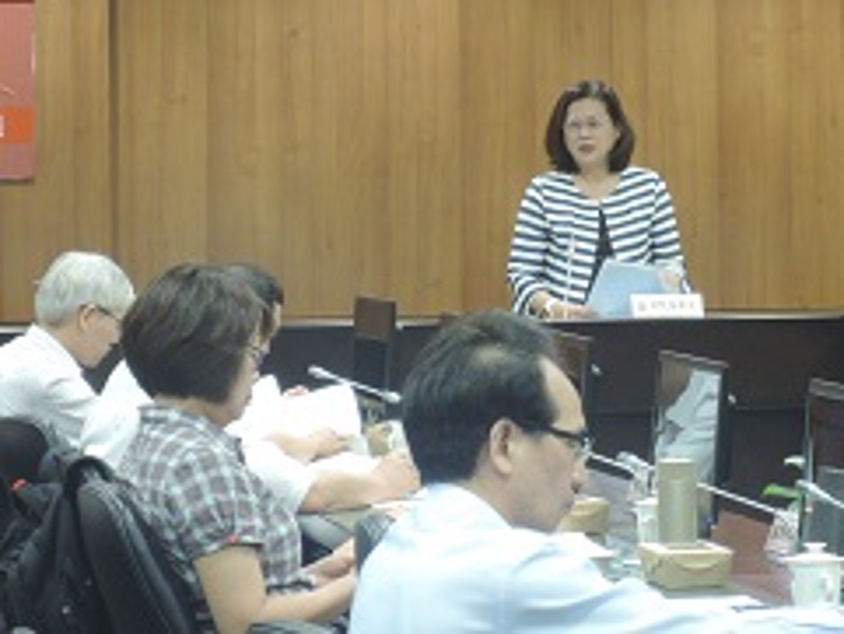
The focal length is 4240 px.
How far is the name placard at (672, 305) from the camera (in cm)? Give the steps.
Endpoints: (629, 306), (704, 305)
Real size ≈ 20.4 cm
Size in the image = √((704 − 629)² + (306 − 305)²) = 75 px
Distance from the camera = focal length × real size / size in the image = 4240 × 20.4 / 75 = 1153.3 cm
